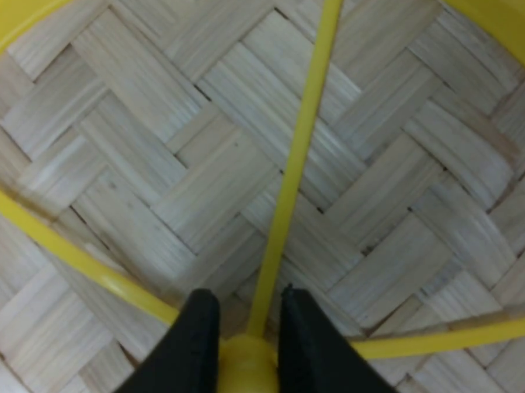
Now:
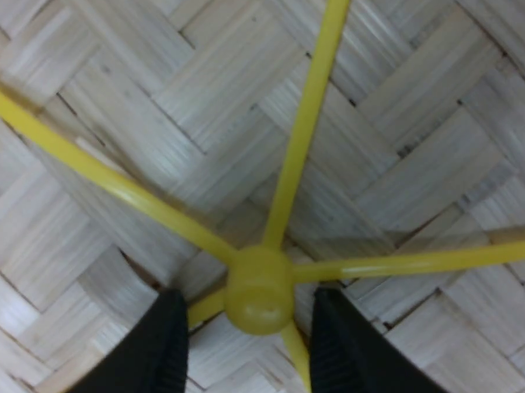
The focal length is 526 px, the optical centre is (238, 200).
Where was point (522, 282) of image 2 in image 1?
[484, 366]
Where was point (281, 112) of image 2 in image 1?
[261, 218]
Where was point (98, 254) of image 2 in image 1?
[100, 348]
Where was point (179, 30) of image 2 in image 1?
[174, 154]
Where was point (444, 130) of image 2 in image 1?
[399, 232]
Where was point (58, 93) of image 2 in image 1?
[70, 205]
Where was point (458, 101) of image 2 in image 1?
[408, 208]
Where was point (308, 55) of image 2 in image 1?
[281, 172]
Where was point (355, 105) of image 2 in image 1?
[323, 212]
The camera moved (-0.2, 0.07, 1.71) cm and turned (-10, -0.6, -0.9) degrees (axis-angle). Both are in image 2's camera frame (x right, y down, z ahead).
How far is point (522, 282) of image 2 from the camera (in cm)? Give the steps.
In image 1: (484, 366)
Lens distortion: small
Corrected for the turn = (484, 366) rotated by (10, 0.6, 0.9) degrees = (479, 274)
Parallax in x = 479 - 522 = -43 px
Pixels from centre = 479 - 238 = 241 px
Depth = (focal length * move right - pixels from centre * move ahead) / parallax = (526 * (-0.2) - 241 * 1.71) / (-43) = (-105.2 - 412.11) / (-43) = -517.31 / (-43) = 12.0 cm
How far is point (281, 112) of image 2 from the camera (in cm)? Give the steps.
In image 1: (261, 218)
Lens distortion: small
Corrected for the turn = (261, 218) rotated by (10, 0.6, 0.9) degrees = (267, 126)
Parallax in x = 267 - 281 = -14 px
Pixels from centre = 267 - 238 = 29 px
Depth = (focal length * move right - pixels from centre * move ahead) / parallax = (526 * (-0.2) - 29 * 1.71) / (-14) = (-105.2 - 49.59) / (-14) = -154.79 / (-14) = 11.1 cm
